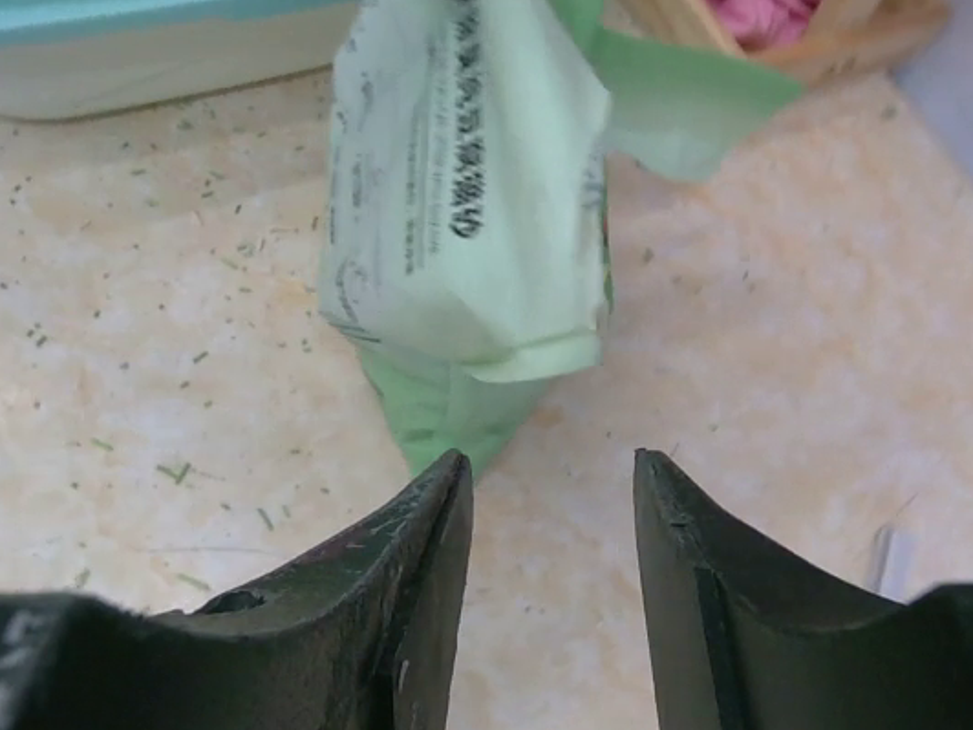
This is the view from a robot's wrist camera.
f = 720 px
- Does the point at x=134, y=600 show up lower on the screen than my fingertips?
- Yes.
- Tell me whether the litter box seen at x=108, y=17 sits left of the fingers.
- yes
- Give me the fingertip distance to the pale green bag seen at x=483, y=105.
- 13.4 cm in a straight line.
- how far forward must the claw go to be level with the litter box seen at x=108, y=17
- The litter box seen at x=108, y=17: 26.5 cm.
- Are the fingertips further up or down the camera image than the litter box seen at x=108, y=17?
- The fingertips are further down in the camera image.
